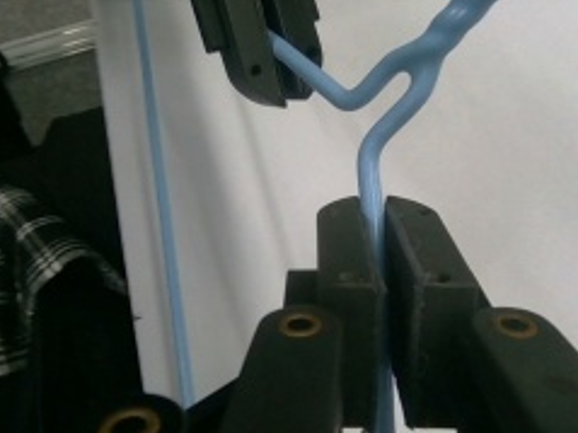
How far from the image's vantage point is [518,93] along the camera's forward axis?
0.279 meters

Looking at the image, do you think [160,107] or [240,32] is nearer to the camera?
[240,32]

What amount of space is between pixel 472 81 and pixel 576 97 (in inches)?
2.20

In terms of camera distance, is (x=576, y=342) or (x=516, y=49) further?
(x=516, y=49)

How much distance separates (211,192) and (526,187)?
15.8cm

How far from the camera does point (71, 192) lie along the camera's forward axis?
0.369 metres

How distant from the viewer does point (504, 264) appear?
0.237m

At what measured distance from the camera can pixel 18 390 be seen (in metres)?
0.266

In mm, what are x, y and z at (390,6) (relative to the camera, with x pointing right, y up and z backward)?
(63, 129, -319)

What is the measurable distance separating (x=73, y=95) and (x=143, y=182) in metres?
0.989

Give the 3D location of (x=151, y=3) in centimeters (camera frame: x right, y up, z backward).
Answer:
(-8.6, 13.5, -33.8)

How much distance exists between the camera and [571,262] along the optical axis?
23.3 cm

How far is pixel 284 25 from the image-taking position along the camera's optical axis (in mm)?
146

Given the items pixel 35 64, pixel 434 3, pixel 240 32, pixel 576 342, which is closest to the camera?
pixel 240 32

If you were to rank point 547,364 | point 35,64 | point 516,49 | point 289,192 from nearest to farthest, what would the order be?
point 547,364 → point 289,192 → point 516,49 → point 35,64

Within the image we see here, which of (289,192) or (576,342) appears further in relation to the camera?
(289,192)

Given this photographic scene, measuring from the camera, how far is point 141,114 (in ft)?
0.986

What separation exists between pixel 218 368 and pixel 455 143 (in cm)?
16.2

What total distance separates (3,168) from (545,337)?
0.415 metres

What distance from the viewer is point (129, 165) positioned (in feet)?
0.940

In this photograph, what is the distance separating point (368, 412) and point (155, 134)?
242mm

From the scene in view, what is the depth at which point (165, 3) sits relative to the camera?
0.337 metres

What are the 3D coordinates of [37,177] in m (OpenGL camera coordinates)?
(-0.178, 0.027, -0.384)
